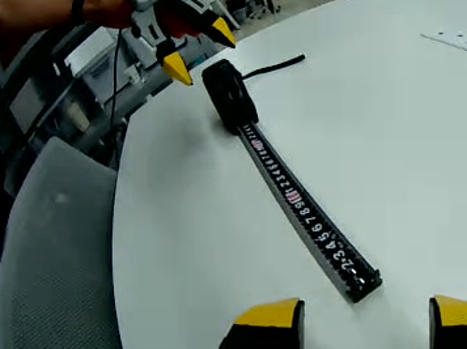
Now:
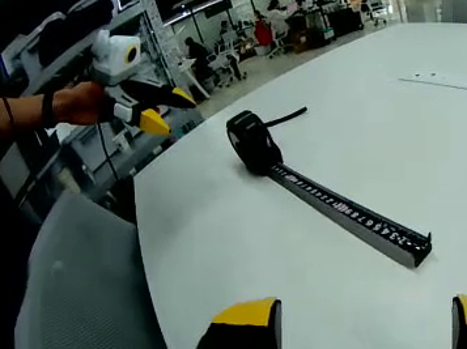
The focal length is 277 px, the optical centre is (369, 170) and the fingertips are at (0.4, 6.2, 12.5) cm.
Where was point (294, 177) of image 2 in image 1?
[261, 143]
